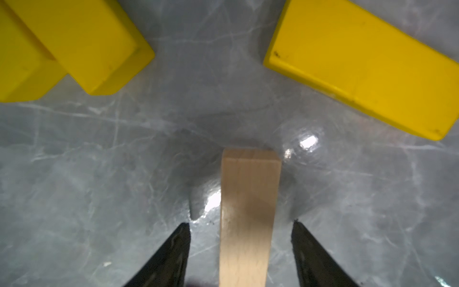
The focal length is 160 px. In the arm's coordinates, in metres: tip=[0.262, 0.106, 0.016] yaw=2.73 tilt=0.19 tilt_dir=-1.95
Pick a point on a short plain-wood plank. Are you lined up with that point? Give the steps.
Short plain-wood plank: pixel (248, 199)
Where the gripper would land: (235, 232)
Error right in the image ~ 0.007 m
Error up in the image ~ 0.025 m
Image right, in the arm's axes = (cos(yaw), sin(yaw)) = (cos(2.73), sin(2.73)) = (-0.916, 0.400)
Image up, in the arm's axes = (-sin(yaw), cos(yaw)) = (-0.400, -0.916)
Move = error right * image right + error up * image up = 0.007 * (-0.916, 0.400) + 0.025 * (-0.400, -0.916) = (-0.016, -0.020) m
New position = tip + move = (0.262, 0.106) + (-0.016, -0.020) = (0.246, 0.086) m
Distance to move = sqrt((-0.016)**2 + (-0.020)**2) = 0.026 m
Lined up (within 0.02 m)? 0.026 >= 0.02, so no
